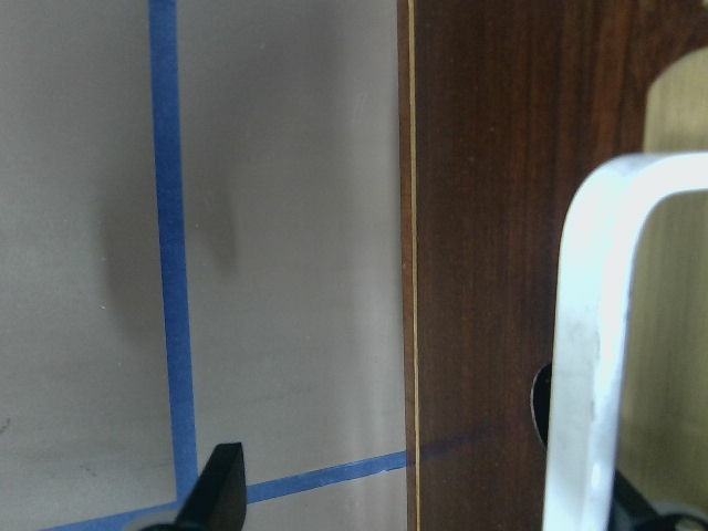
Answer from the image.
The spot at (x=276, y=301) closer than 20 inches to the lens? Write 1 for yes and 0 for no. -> 1
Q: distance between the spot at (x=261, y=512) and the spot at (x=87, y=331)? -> 4.9 inches
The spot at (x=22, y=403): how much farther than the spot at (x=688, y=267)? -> 3.5 inches
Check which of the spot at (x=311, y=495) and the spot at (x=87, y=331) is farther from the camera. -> the spot at (x=311, y=495)
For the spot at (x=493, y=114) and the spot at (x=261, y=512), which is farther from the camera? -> the spot at (x=261, y=512)
